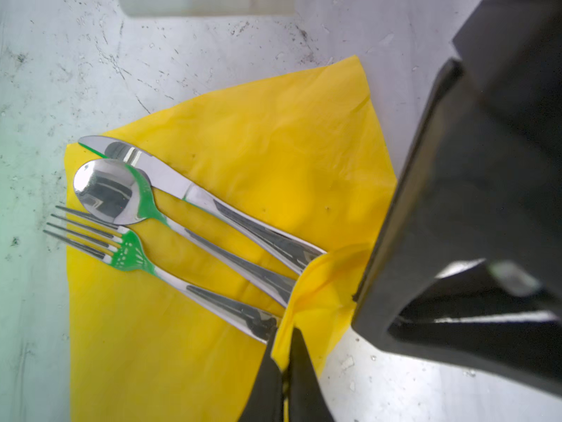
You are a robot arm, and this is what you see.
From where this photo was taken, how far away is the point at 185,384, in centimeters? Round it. The camera is 13 cm from the point at 185,384.
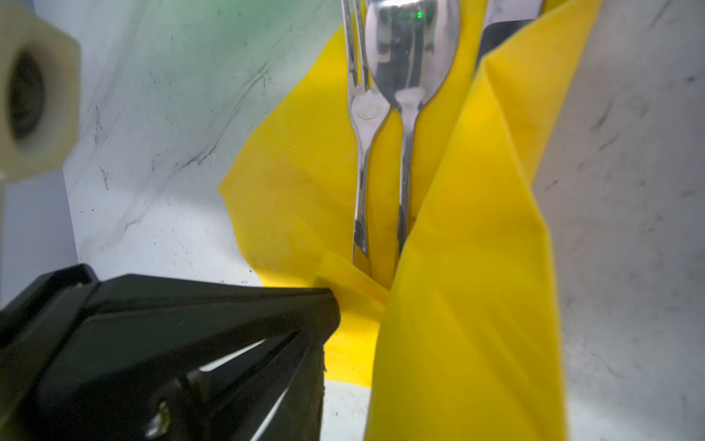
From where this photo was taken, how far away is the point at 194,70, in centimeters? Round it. The camera is 18 cm from the point at 194,70.
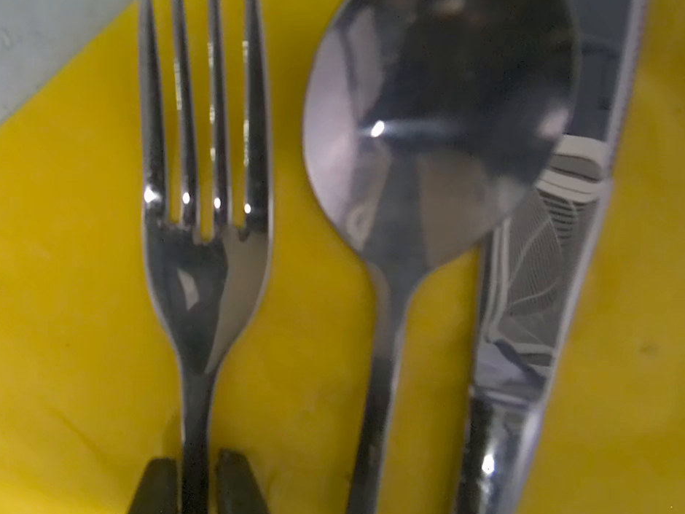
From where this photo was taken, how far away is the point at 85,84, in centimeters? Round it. The camera is 8 cm from the point at 85,84.
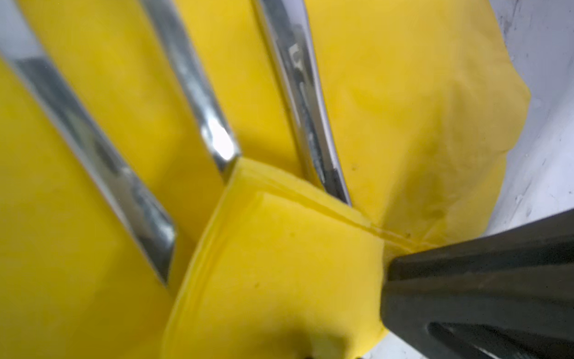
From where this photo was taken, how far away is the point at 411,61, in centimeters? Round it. The camera is 9 cm from the point at 411,61.
